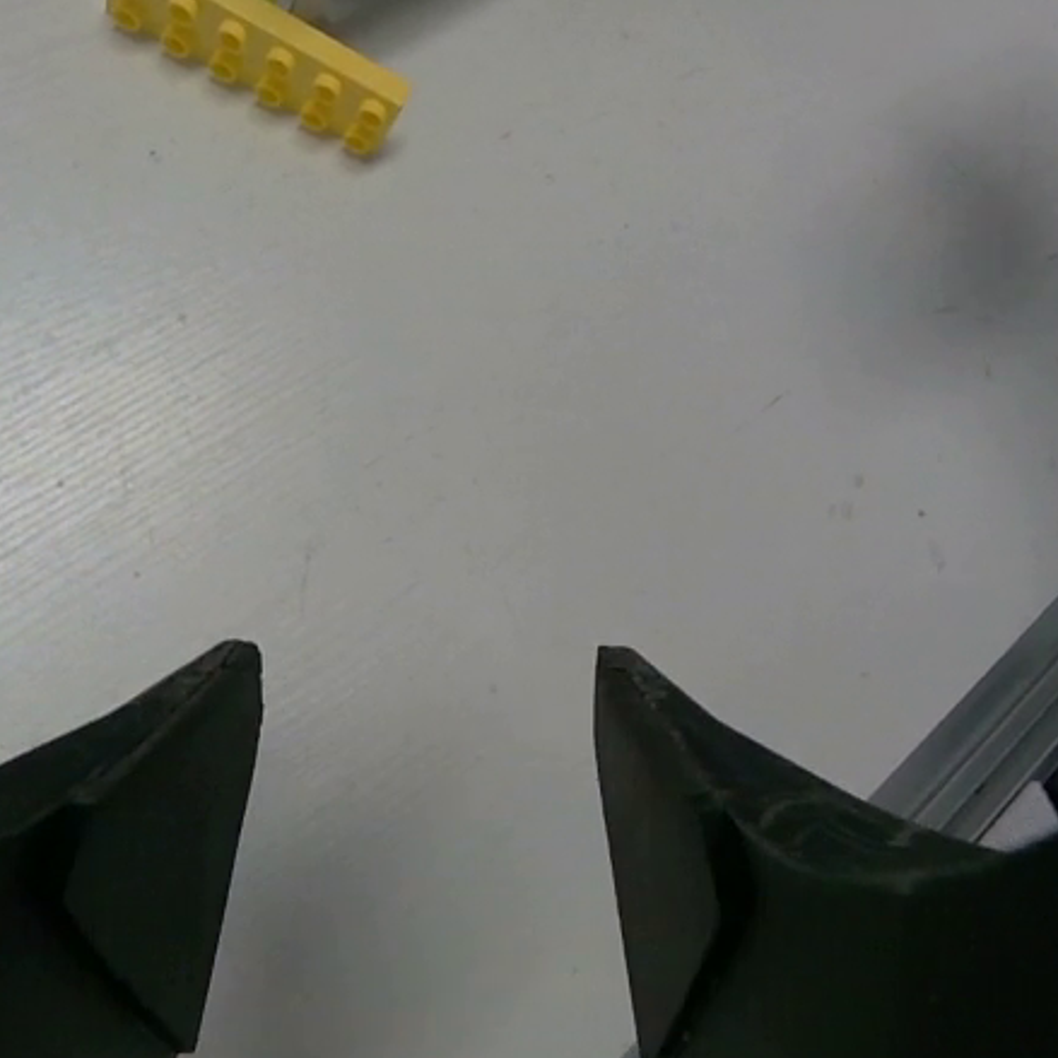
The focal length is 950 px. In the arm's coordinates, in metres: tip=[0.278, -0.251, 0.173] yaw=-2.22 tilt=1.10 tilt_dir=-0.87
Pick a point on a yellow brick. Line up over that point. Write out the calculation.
Yellow brick: at (203, 18)
Going straight down, the gripper lands at: (238, 691)
Offset right in the picture ≈ -0.027 m
Offset up in the picture ≈ 0.203 m
Picture right, in the arm's axes = (cos(yaw), sin(yaw)) = (cos(-2.22), sin(-2.22)) = (-0.605, -0.797)
Picture up, in the arm's axes = (-sin(yaw), cos(yaw)) = (0.797, -0.605)
Move = offset right × picture right + offset up × picture up = -0.027 × (-0.605, -0.797) + 0.203 × (0.797, -0.605) = (0.178, -0.101) m
Target = tip + move = (0.278, -0.251) + (0.178, -0.101) = (0.456, -0.352) m
Length of the move = √(0.178² + (-0.101)²) = 0.205 m
Already lined up (within 0.02 m)? 0.205 ≥ 0.02, so no
